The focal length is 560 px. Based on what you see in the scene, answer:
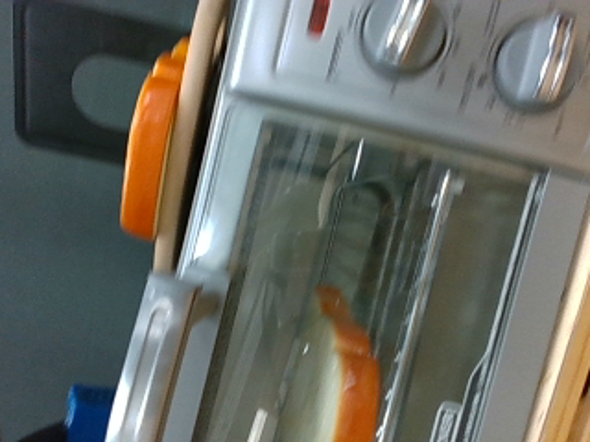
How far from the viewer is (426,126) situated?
0.257 m

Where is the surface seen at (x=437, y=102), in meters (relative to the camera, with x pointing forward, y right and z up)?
(0.255, 0.060, 0.053)

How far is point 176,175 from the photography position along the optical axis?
32.0 cm

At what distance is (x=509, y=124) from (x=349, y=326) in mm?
134

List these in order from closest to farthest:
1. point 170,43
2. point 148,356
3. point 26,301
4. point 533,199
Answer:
point 148,356 → point 533,199 → point 170,43 → point 26,301

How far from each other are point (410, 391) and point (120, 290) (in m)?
0.435

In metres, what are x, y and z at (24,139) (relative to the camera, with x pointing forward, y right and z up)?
(0.449, -0.221, 0.064)

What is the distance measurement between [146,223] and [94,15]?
0.178 m

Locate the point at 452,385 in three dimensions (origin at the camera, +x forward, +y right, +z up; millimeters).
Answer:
(277, 72, -81)

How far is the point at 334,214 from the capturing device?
28.3cm

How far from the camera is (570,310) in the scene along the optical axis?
0.264 m

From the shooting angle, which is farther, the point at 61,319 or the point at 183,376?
the point at 61,319

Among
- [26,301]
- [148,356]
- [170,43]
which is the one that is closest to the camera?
[148,356]

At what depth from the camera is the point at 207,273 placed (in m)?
0.271

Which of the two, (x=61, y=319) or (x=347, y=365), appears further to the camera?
(x=61, y=319)

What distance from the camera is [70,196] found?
1.922 ft

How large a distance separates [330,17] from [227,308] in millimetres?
147

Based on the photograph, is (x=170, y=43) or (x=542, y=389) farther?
(x=170, y=43)

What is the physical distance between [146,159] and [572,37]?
0.213 metres

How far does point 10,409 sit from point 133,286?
0.215 metres

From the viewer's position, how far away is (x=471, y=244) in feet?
0.895

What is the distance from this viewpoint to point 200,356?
0.889ft

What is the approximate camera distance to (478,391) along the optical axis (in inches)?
10.89
